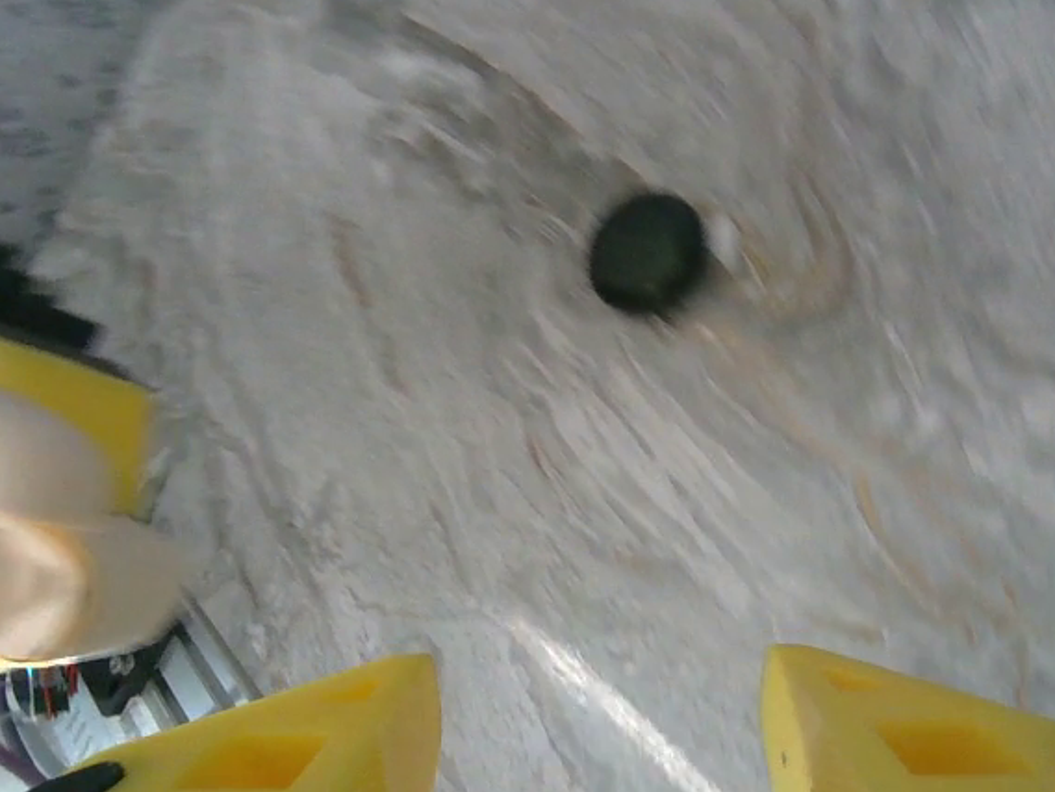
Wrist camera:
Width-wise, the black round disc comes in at five centimetres.
